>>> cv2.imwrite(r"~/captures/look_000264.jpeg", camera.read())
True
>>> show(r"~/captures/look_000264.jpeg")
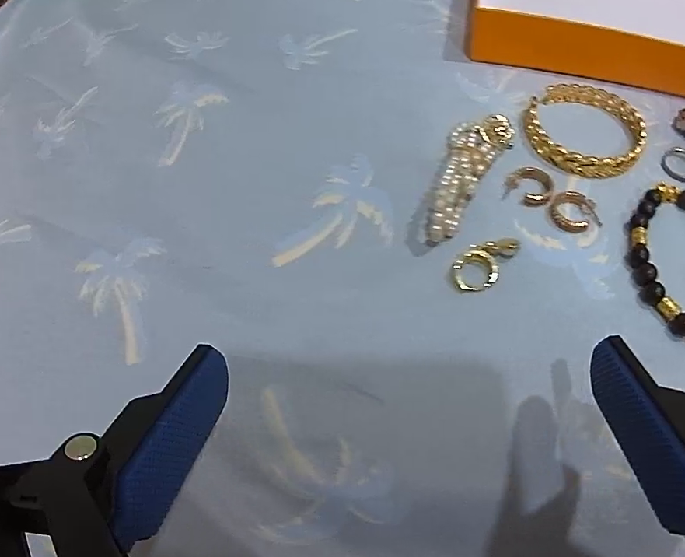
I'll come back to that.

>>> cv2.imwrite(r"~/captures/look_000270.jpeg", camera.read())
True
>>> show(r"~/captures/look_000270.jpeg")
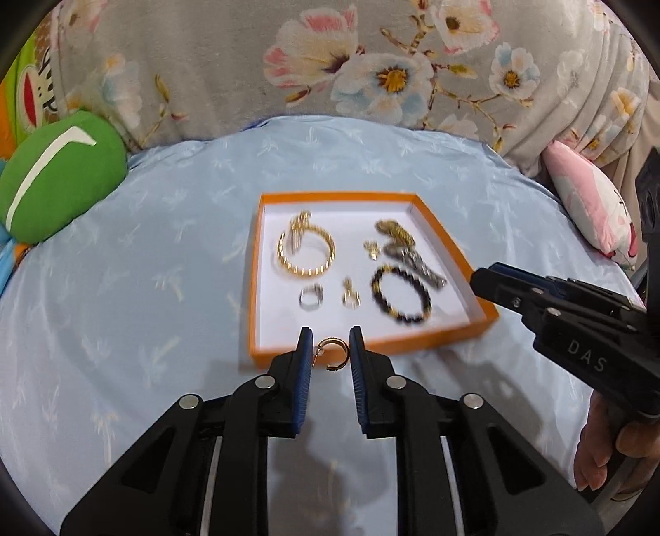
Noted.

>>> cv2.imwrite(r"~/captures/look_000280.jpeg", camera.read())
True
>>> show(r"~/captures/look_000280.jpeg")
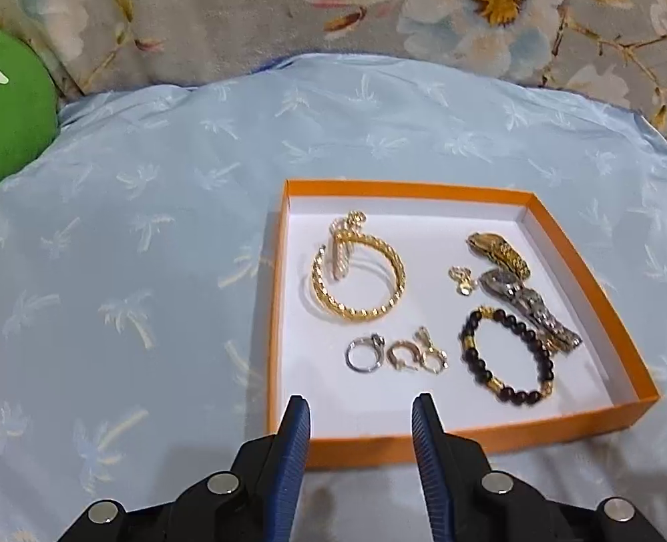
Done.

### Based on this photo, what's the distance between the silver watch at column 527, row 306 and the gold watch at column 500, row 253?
approx. 2.0 inches

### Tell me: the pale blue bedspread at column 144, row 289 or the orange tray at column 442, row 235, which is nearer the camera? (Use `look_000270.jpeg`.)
the pale blue bedspread

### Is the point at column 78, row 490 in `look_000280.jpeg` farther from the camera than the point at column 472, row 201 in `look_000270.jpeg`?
no

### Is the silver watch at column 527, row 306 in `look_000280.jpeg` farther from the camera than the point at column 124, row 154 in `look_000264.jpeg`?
yes

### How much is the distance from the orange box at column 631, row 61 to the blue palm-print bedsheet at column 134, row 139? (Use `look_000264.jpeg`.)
approx. 10.1 inches

